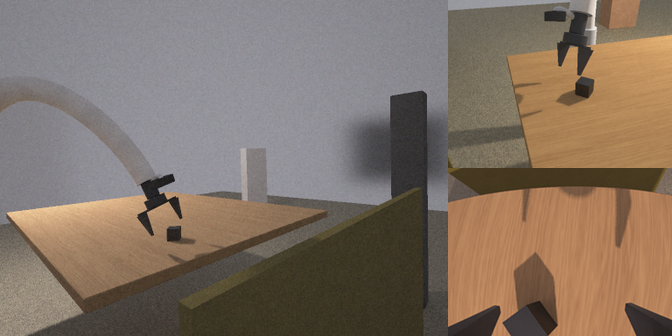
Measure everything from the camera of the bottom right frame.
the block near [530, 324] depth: 5.6 inches
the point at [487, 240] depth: 8.6 inches
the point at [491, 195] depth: 9.2 inches
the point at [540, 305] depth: 6.9 inches
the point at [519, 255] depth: 7.9 inches
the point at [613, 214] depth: 7.1 inches
